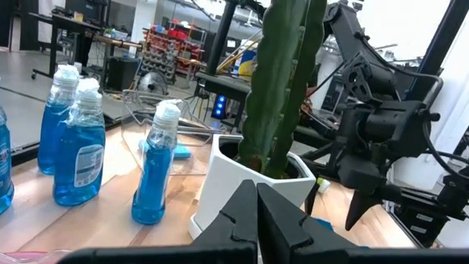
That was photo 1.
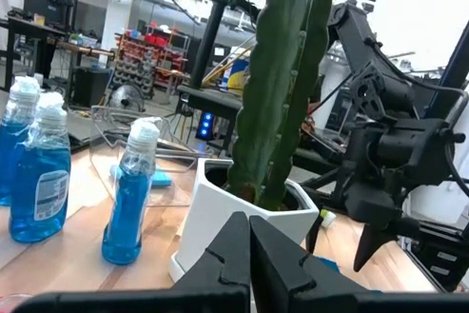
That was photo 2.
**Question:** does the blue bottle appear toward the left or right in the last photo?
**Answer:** left

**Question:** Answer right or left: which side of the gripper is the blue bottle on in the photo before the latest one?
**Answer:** left

